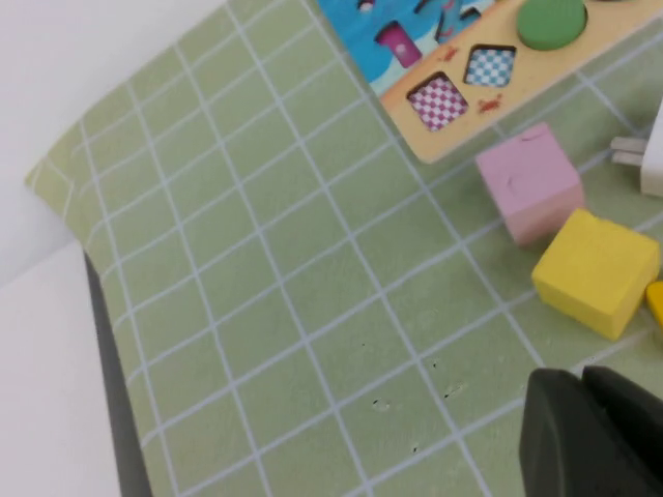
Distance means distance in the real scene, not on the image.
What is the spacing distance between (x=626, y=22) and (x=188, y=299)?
11.54 inches

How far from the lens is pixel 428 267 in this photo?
33.1cm

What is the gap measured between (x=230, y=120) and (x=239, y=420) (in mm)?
211

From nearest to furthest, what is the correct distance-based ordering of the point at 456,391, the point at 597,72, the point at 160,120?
the point at 456,391 < the point at 597,72 < the point at 160,120

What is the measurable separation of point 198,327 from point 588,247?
0.741 feet

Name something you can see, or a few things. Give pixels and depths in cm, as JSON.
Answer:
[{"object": "yellow cube", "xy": [598, 271], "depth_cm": 25.7}]

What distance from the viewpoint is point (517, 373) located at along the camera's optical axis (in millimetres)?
290

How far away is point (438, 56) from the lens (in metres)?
0.38

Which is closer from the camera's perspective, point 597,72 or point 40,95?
point 597,72

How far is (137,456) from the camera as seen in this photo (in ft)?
1.60

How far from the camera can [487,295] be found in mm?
311

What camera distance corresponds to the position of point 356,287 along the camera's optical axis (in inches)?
13.58

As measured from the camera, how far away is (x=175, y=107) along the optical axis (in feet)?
1.56

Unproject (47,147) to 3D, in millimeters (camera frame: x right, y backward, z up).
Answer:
(-237, -526, 89)

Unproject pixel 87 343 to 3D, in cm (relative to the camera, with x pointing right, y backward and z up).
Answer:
(-20.7, -53.4, -7.5)

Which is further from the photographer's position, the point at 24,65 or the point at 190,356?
the point at 24,65

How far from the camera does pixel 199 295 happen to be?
390 mm

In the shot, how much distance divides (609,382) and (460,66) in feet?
0.96
